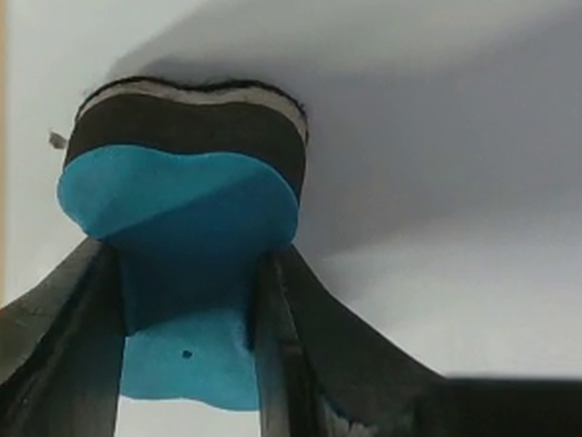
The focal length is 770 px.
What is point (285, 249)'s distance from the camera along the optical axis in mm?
127

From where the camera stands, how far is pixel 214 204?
0.400 feet

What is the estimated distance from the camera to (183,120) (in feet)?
0.392

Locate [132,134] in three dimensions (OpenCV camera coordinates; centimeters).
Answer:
(-2.5, -1.3, 11.8)

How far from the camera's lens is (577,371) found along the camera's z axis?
149 mm

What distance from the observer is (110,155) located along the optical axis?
0.384ft

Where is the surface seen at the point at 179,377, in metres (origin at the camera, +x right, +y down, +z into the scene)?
(-0.022, 0.030, 0.151)

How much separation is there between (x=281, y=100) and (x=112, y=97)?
0.028 metres

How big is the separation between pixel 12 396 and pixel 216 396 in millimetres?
86

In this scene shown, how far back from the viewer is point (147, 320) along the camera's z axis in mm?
139

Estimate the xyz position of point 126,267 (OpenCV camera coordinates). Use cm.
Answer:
(-2.8, 0.8, 13.0)

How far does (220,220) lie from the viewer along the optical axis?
124 mm

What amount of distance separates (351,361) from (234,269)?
48 mm

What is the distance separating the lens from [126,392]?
156mm

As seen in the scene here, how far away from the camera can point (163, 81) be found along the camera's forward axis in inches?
5.12
